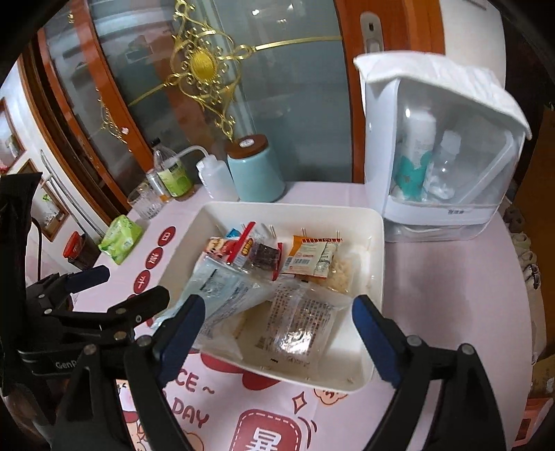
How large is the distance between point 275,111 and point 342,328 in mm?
441

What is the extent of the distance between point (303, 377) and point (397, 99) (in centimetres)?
35.2

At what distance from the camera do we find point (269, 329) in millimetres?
254

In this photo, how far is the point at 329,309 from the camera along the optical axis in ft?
0.811

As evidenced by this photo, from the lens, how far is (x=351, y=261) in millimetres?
335

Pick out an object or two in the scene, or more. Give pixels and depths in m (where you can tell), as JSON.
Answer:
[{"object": "white appliance", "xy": [441, 146], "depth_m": 0.201}, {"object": "teal canister", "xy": [255, 170], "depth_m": 0.404}, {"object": "green snack pack", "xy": [120, 239], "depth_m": 0.479}, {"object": "pale blue packet", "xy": [222, 295], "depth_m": 0.272}, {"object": "clear packet", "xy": [298, 323]}, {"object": "white bin", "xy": [376, 257], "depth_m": 0.265}]

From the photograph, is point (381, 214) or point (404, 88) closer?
point (404, 88)

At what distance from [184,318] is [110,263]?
610mm

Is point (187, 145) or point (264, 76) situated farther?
point (187, 145)

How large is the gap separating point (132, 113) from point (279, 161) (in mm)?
490

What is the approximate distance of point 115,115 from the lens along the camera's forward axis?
43.4 cm

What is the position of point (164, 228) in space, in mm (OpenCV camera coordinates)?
(-306, -26, 512)

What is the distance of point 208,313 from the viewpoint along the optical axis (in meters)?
0.237

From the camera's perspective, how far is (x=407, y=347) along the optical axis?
6.9 cm

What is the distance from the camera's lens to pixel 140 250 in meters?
0.485

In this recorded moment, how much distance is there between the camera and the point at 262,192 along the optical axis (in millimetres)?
445

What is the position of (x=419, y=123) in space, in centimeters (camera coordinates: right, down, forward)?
(18.1, -14.7, 19.7)

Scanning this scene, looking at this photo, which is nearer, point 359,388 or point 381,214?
point 359,388
